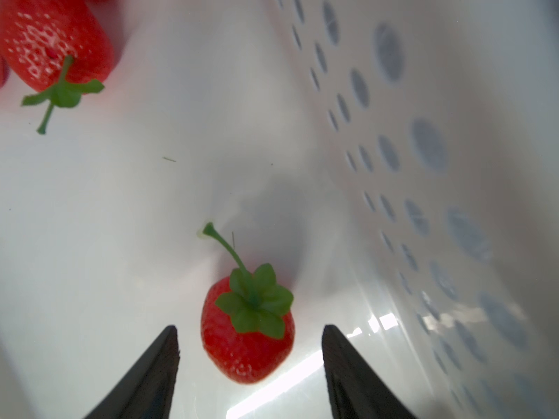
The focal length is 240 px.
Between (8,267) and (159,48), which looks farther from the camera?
(8,267)

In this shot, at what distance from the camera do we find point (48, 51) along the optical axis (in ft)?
0.264

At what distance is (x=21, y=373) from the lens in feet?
0.445

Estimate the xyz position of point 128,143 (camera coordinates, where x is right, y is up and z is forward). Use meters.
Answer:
(-0.077, 0.031, 0.110)

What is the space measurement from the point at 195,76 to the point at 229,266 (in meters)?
0.087

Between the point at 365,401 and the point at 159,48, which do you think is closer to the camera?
the point at 365,401

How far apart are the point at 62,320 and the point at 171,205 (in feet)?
0.331

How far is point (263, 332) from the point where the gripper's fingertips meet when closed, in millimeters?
10

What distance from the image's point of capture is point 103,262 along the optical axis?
12.0 centimetres

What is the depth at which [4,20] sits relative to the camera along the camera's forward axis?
74 millimetres

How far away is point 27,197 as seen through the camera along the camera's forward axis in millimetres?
117

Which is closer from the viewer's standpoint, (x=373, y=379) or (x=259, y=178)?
(x=373, y=379)

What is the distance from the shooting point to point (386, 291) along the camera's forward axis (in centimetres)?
11.3

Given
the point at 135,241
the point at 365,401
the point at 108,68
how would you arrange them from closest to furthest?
the point at 365,401, the point at 108,68, the point at 135,241

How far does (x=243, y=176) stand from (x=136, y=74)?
69mm

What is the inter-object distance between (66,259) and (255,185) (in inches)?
4.62

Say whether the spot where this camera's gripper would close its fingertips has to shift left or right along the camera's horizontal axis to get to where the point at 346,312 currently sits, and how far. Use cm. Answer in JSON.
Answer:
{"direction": "right", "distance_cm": 4.2}

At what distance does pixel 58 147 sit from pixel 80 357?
4.60 inches

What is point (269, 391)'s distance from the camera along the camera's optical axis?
0.413ft

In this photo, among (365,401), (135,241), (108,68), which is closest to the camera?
(365,401)

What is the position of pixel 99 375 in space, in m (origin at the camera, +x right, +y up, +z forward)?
(-0.109, -0.094, 0.132)

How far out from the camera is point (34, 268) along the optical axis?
12.4cm

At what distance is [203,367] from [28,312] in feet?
0.378

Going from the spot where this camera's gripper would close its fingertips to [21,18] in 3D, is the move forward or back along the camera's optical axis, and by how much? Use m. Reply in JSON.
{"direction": "back", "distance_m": 0.021}

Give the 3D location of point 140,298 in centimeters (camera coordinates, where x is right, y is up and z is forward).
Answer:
(-7.8, -4.6, 12.3)

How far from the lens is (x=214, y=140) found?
0.353ft

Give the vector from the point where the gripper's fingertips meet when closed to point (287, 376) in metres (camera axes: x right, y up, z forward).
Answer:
(0.015, -0.031, 0.028)
